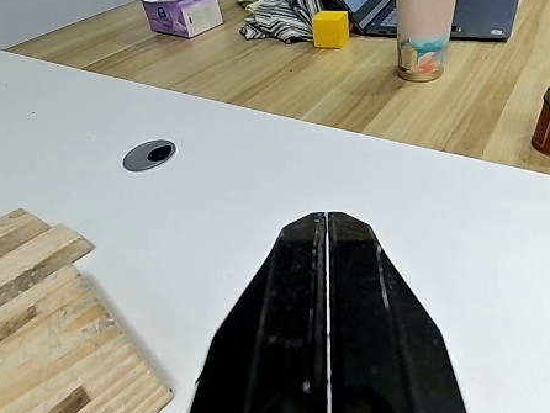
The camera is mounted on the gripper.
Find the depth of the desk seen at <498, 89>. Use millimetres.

About 444 millimetres.

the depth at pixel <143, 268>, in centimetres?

About 33.4 centimetres.

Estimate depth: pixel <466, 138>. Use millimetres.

About 391 millimetres.

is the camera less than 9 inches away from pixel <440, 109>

No.

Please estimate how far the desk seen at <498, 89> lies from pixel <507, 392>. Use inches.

About 15.0 inches.

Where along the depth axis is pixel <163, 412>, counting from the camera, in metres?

About 0.234 metres.

